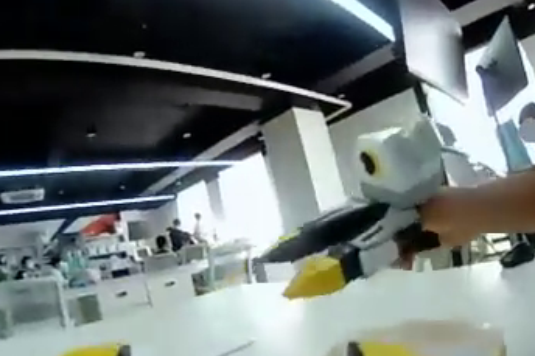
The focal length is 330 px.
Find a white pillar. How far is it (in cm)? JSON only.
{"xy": [302, 165], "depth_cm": 477.3}
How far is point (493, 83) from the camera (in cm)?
127.2
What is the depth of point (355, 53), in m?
3.804
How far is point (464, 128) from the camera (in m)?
3.529
